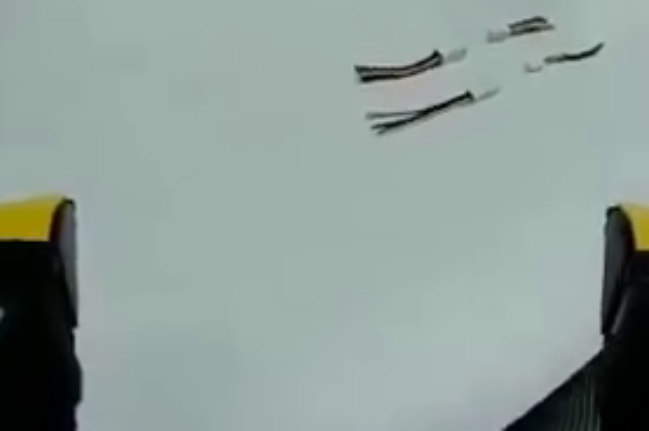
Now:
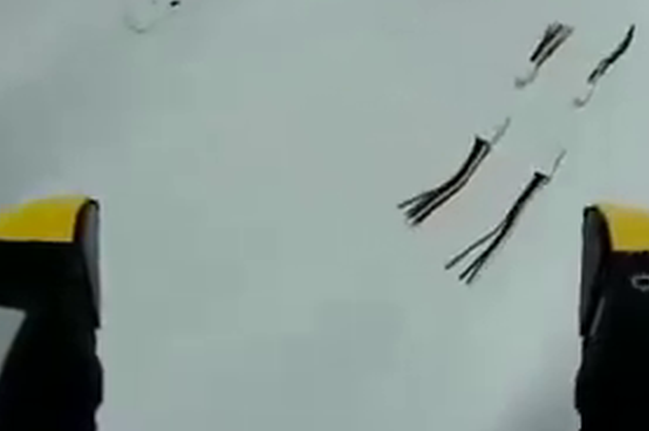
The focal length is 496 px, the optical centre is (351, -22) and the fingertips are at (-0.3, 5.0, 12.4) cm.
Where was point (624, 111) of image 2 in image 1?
[566, 91]
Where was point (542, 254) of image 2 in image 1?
[449, 143]
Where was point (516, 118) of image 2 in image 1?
[472, 53]
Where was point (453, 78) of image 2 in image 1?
[442, 13]
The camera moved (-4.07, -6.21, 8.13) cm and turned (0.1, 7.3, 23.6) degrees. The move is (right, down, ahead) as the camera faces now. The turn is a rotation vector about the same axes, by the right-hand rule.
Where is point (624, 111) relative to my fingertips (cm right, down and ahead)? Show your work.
Same point in image 1: (566, 91)
Lens distortion: too large to triangulate
Estimated depth ≈ 27.6 cm
Right of the camera ≈ 17.6 cm
Down from the camera ≈ 8.5 cm
From the fingertips = (right, down, depth) - fingertips = (17.6, 8.5, 27.6) - (-0.3, 5.0, 12.4) = (17.9, 3.5, 15.2) cm
Between the fingers? no
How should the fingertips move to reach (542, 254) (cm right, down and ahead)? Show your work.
Same point in image 1: (449, 143)
Lens distortion: too large to triangulate
Estimated depth ≈ 20.7 cm
Right of the camera ≈ 9.6 cm
Down from the camera ≈ 13.8 cm
From the fingertips = (right, down, depth) - fingertips = (9.6, 13.8, 20.7) - (-0.3, 5.0, 12.4) = (9.9, 8.8, 8.3) cm
Between the fingers? no
